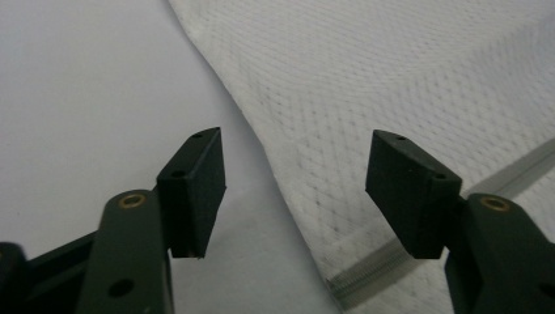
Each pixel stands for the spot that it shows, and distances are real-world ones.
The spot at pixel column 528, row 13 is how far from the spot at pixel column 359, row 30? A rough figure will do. Approximately 12cm.
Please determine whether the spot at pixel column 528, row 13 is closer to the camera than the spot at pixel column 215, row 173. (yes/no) No.
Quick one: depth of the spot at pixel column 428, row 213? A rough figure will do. Approximately 8cm.
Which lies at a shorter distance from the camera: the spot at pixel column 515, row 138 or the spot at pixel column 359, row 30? The spot at pixel column 515, row 138.
